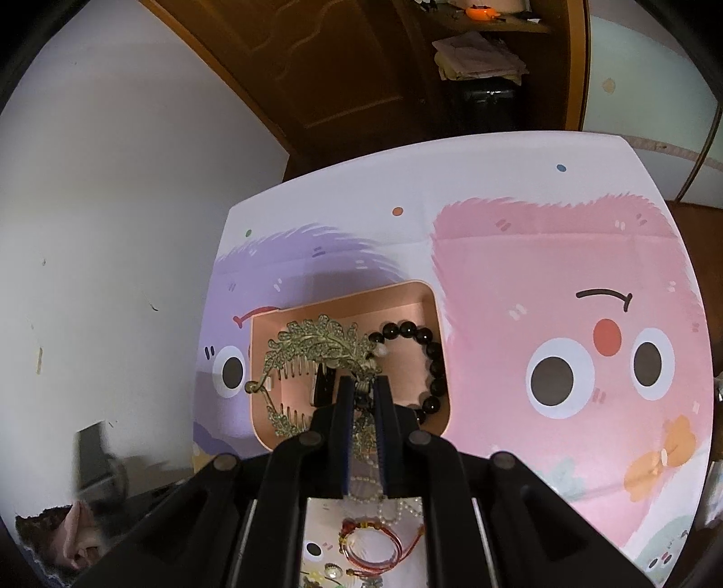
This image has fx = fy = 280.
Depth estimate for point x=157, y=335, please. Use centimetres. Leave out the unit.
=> 66.3
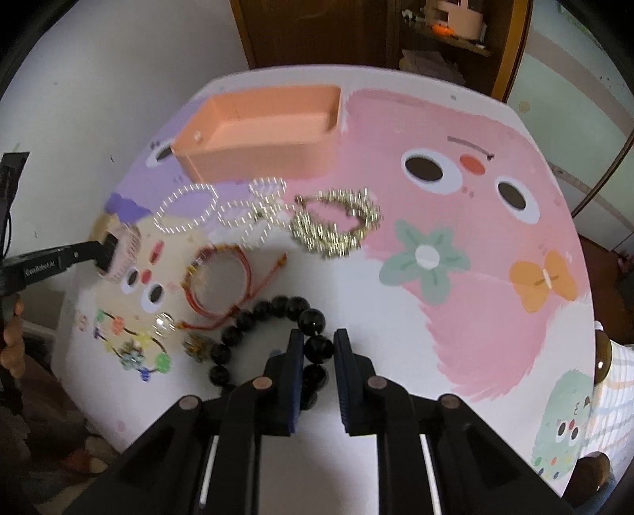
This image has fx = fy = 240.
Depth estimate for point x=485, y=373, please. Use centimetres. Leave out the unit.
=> 13.4
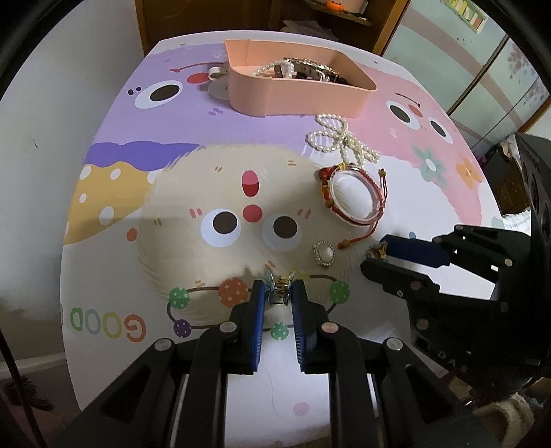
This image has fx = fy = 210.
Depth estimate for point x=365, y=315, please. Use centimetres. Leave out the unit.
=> 14.3
